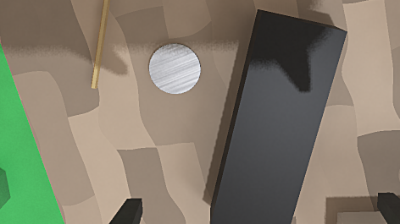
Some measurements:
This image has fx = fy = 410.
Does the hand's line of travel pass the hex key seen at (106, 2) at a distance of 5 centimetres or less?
nope
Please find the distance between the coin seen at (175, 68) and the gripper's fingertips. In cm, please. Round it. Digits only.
9
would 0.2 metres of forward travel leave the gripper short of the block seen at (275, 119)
nope
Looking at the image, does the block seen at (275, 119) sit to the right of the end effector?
yep
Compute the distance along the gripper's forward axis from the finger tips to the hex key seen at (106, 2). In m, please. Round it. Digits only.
0.08
